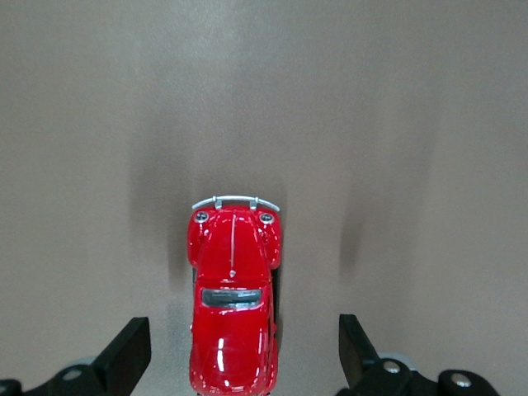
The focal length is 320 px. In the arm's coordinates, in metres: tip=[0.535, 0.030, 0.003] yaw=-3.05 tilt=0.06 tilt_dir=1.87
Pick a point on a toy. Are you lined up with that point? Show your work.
Toy: at (234, 297)
Spot straight below the gripper: (246, 322)
Gap right in the image ≈ -0.004 m
Gap up in the image ≈ 0.021 m
Image right, in the arm's axes = (cos(yaw), sin(yaw)) = (cos(-3.05), sin(-3.05)) = (-0.996, -0.091)
Image up, in the arm's axes = (-sin(yaw), cos(yaw)) = (0.091, -0.996)
Move = gap right × image right + gap up × image up = -0.004 × (-0.996, -0.091) + 0.021 × (0.091, -0.996) = (0.006, -0.021) m
New position = tip + move = (0.535, 0.030) + (0.006, -0.021) = (0.541, 0.009) m
Length of the move = √(0.006² + (-0.021)²) = 0.022 m
Lined up (within 0.02 m)? 0.022 ≥ 0.02, so no
